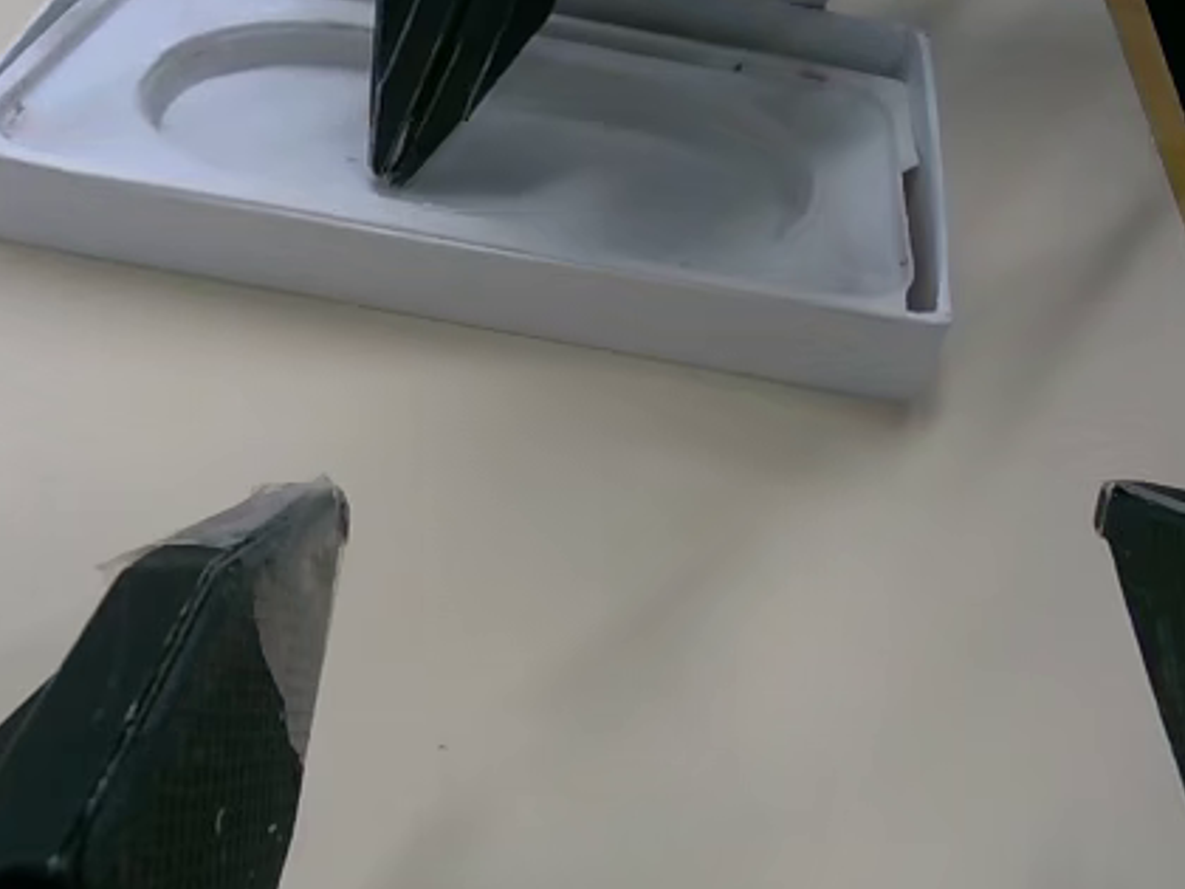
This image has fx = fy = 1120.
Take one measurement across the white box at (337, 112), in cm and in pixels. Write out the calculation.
Physical span ≈ 18.2 cm
Opposite edges: (5, 53), (944, 221)
Span in pixels = √((944 - 5)² + (221 - 53)²) = 954 px
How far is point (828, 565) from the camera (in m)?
0.174
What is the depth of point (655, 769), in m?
0.149
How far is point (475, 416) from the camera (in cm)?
18.7
